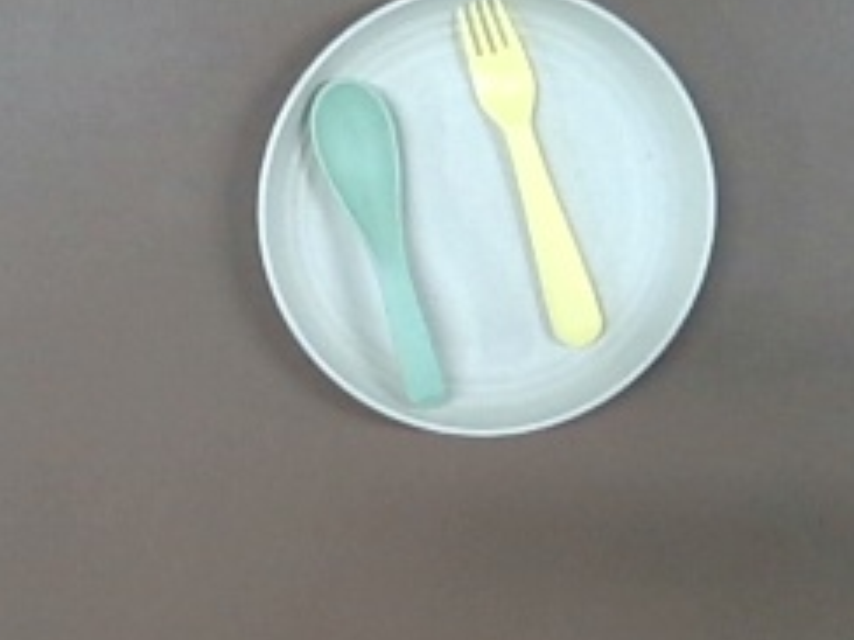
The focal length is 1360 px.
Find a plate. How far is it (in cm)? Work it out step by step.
Pixel: (470, 274)
Edge pixels: (257, 208), (715, 208)
Apparent span = 715 - 257 = 458 px
Physical span ~ 20.4 cm
Distance from the camera = focal length * physical span / apparent span = 1360 * 20.4 / 458 = 60.6 cm
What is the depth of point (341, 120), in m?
0.604
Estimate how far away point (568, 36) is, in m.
0.599
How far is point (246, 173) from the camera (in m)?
0.617
